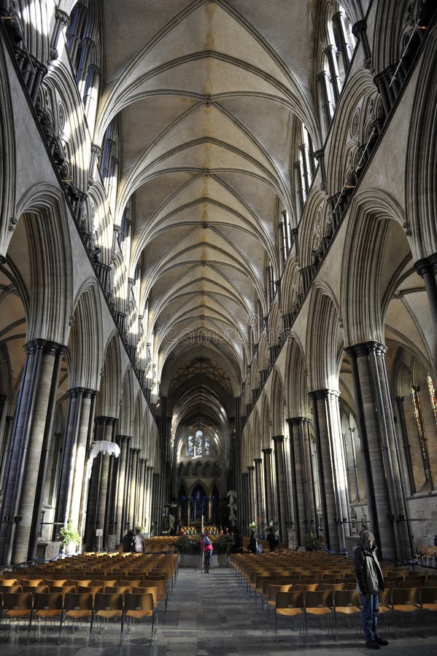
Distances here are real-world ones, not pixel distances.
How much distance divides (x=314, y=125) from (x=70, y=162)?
7.78 metres

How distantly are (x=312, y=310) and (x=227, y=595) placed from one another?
9049 mm

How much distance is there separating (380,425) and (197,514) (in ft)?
165

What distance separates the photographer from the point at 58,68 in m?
11.1

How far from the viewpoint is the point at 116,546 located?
59.4 feet

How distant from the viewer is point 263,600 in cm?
743

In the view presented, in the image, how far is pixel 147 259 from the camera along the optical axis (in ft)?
87.5

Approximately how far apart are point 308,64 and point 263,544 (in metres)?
18.8

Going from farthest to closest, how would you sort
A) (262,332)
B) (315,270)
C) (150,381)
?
(150,381), (262,332), (315,270)

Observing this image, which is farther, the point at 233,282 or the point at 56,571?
the point at 233,282

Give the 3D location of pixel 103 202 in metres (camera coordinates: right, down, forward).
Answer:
(-4.01, -4.41, 16.19)

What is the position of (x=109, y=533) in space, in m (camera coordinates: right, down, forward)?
(-4.43, 8.35, 18.72)

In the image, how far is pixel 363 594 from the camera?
4945 mm

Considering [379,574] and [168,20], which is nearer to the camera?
[379,574]

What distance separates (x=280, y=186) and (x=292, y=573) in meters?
15.3

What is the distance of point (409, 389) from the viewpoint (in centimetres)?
1945

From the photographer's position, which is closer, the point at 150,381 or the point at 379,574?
the point at 379,574

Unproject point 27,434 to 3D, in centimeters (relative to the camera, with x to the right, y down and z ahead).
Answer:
(-416, 231, 1005)

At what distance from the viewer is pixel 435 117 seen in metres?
7.91

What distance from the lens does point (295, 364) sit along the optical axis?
62.4 ft

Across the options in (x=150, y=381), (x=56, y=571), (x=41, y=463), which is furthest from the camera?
(x=150, y=381)

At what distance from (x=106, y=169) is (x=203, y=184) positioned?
6.52 metres

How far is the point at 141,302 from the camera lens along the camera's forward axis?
25.8 m
